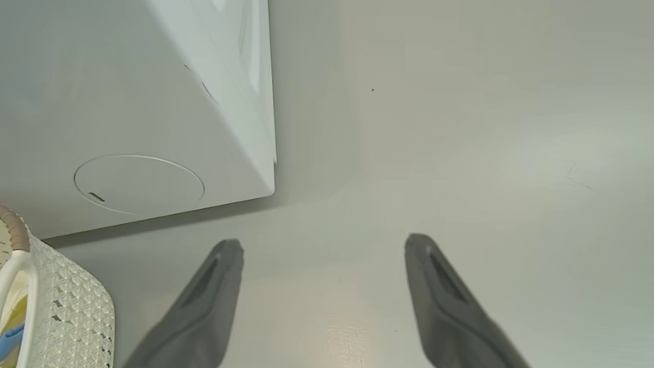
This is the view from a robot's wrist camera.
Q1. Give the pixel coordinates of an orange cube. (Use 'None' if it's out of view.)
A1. None

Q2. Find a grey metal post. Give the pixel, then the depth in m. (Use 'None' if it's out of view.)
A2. None

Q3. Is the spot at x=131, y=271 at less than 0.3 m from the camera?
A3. no

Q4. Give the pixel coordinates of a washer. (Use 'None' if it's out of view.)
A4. x=42, y=64

